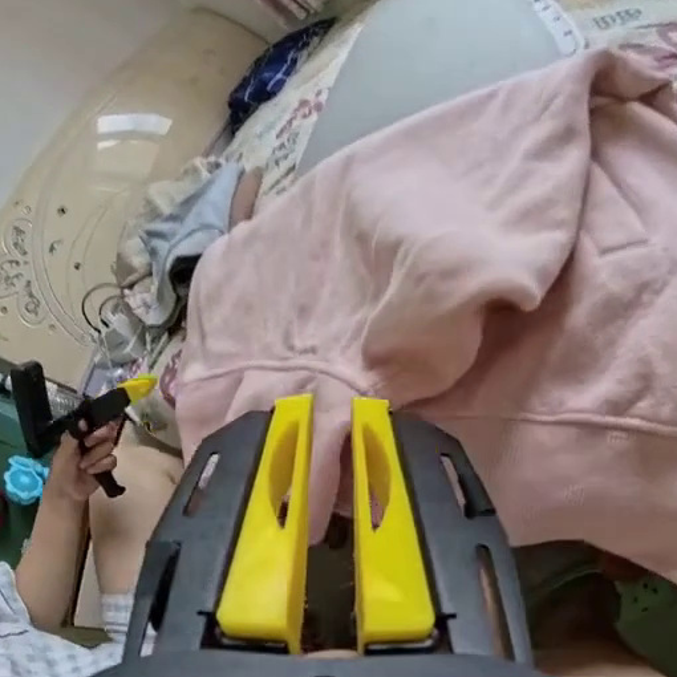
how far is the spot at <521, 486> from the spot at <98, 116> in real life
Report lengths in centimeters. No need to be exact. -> 257 centimeters
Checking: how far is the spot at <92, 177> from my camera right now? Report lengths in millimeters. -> 1671 millimeters
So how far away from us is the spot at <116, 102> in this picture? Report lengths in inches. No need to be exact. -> 71 inches
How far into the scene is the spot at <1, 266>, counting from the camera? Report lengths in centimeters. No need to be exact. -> 134 centimeters
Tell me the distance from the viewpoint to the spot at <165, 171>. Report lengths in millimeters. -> 1930 millimeters
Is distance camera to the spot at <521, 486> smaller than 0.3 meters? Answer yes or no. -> Yes
